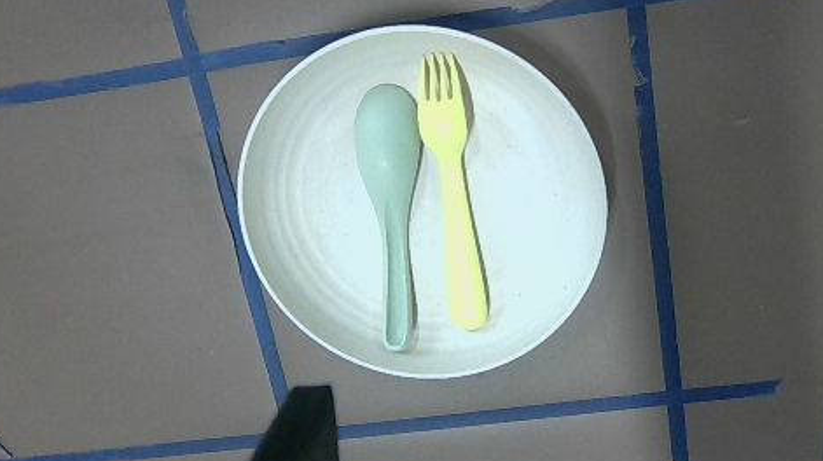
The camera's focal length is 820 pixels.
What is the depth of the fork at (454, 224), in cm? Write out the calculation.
Real size ≈ 15.7 cm
Edges: (439, 52), (464, 329)
Apparent size = √((464 − 439)² + (329 − 52)²) = 278 px
Distance = focal length × real size / apparent size = 820 × 15.7 / 278 = 46.3 cm
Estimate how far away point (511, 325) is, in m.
0.470
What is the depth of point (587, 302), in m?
0.480
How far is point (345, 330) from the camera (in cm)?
47.3
